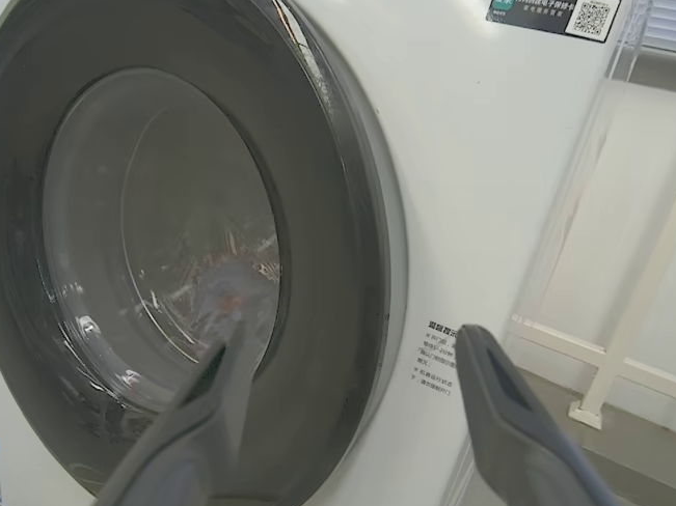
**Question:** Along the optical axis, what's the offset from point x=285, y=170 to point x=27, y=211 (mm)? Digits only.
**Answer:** 184

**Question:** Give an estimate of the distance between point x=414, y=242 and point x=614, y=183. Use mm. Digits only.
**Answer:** 804

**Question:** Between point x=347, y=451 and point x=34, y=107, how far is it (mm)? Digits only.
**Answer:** 394

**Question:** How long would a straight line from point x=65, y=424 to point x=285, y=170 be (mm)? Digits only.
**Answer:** 340

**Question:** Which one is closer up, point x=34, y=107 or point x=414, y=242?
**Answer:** point x=414, y=242

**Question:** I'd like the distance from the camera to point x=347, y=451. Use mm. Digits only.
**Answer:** 339

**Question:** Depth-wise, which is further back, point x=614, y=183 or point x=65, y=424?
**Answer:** point x=614, y=183

